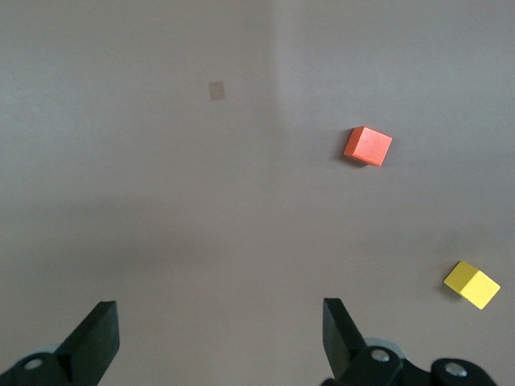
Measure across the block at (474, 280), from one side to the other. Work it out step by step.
True size ≈ 5.0 cm
Edges: (463, 296), (481, 271)
Apparent size = √((481 − 463)² + (296 − 271)²) = 31 px
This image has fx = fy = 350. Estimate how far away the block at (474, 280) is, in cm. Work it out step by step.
Distance = focal length × true size ÷ apparent size = 350 × 5.0 ÷ 31 = 56.5 cm
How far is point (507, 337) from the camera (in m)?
0.621
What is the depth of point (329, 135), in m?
0.576
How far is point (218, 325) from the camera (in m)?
0.603
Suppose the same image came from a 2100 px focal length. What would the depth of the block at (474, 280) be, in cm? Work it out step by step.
Distance = focal length × true size ÷ apparent size = 2100 × 5.0 ÷ 31 = 338.7 cm
